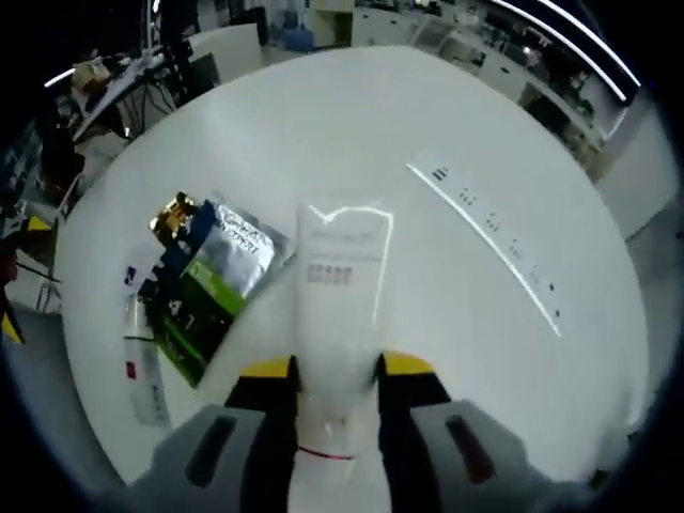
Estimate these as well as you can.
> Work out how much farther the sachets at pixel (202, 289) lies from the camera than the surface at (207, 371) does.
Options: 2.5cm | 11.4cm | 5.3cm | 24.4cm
2.5cm
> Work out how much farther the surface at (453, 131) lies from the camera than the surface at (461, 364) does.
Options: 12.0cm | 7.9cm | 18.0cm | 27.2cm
12.0cm
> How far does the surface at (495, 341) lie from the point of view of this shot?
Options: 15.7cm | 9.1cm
15.7cm
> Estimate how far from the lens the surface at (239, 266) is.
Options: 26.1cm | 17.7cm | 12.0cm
17.7cm
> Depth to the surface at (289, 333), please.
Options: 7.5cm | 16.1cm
16.1cm
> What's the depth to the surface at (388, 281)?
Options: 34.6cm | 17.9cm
17.9cm
